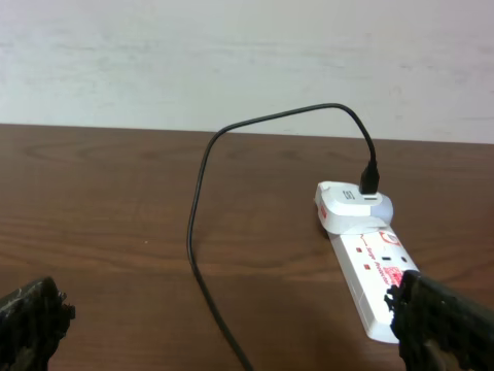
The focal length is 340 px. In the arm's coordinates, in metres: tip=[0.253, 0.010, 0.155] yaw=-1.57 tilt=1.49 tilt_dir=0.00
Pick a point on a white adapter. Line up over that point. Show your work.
White adapter: at (355, 214)
Where the gripper would land: below the picture
Gap right in the picture: about 0.130 m
Gap up in the picture: about 0.205 m
Picture right, in the arm's axes = (cos(yaw), sin(yaw)) = (cos(-1.57), sin(-1.57)) = (0.001, -1.000)
Picture up, in the arm's axes = (-sin(yaw), cos(yaw)) = (1.000, 0.001)
Move = gap right * picture right + gap up * picture up = 0.130 * (0.001, -1.000) + 0.205 * (1.000, 0.001) = (0.205, -0.130) m
New position = tip + move = (0.253, 0.010) + (0.205, -0.130) = (0.458, -0.120) m
Distance to move = sqrt(0.205^2 + (-0.130)^2) = 0.243 m
Lined up already (within 0.02 m)? 0.243 >= 0.02, so no
